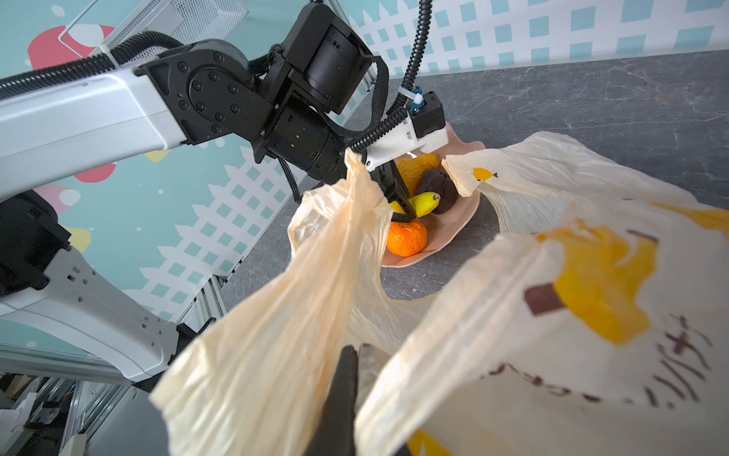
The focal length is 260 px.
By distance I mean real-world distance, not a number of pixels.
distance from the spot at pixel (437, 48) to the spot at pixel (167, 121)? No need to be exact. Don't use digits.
Six hundred three millimetres
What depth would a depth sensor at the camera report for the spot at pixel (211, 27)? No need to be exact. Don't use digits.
Four hundred seventy-eight millimetres
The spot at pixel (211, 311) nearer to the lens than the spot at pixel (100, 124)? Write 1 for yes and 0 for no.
0
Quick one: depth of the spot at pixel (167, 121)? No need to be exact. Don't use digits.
Two hundred millimetres
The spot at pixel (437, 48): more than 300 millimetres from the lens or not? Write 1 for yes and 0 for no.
1
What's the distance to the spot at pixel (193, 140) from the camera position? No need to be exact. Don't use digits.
Two hundred thirteen millimetres
